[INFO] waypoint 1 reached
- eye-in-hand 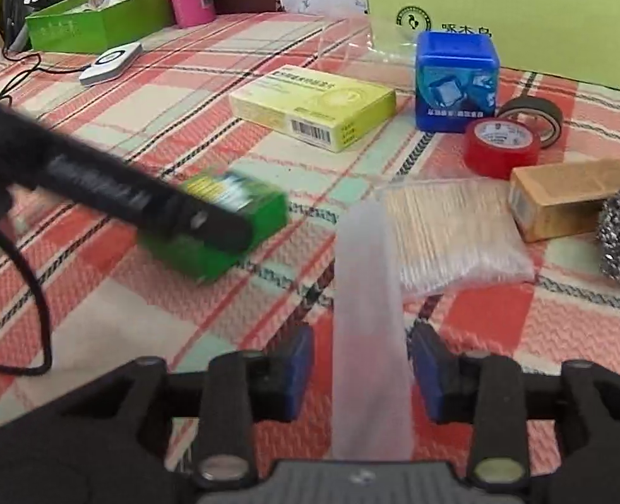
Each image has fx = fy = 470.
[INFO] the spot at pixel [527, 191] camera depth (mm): 207
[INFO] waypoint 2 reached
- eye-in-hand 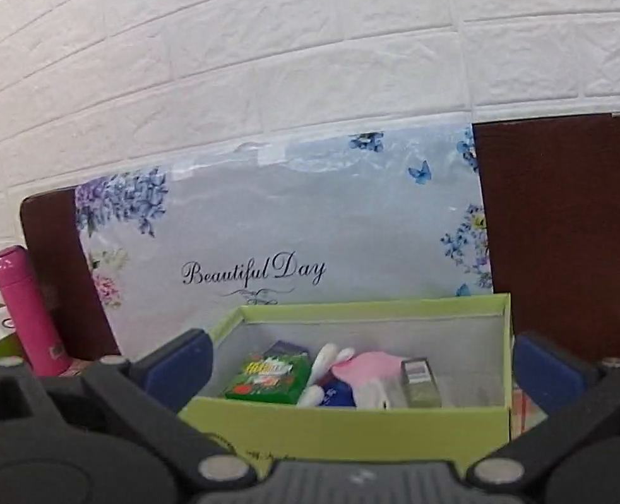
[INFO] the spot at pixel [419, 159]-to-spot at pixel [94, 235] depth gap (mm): 164
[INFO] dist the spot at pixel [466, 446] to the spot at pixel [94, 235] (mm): 484
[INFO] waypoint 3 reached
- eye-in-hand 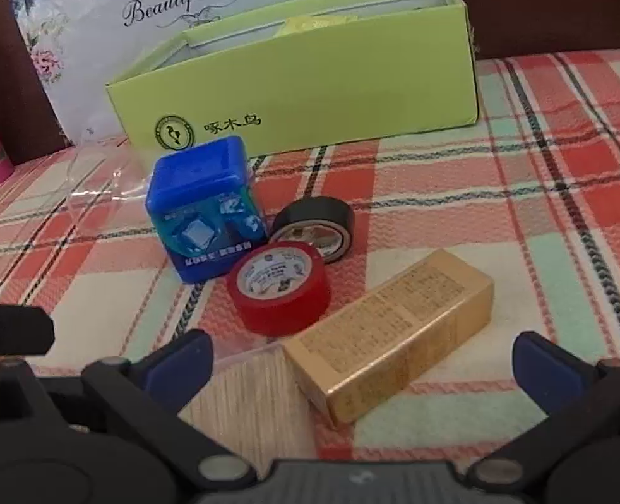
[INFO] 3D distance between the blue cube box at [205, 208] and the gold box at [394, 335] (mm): 115
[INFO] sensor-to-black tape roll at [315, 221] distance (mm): 226
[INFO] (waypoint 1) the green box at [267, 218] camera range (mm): 233
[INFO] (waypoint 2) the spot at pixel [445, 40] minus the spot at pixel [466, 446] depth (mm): 93
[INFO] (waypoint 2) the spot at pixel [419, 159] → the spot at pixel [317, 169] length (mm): 93
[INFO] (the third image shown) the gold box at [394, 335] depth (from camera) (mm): 162
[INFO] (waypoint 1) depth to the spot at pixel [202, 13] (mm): 640
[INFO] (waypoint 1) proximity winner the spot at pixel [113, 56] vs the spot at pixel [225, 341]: spot at pixel [225, 341]
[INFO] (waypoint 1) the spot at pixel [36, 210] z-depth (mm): 304
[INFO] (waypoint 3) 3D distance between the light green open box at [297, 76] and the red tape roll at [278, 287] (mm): 165
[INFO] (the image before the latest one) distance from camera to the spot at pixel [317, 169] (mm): 421
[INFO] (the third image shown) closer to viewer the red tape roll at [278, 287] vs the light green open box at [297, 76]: red tape roll
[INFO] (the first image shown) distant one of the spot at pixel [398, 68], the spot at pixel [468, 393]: spot at pixel [398, 68]
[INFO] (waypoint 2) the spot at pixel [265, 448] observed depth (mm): 340
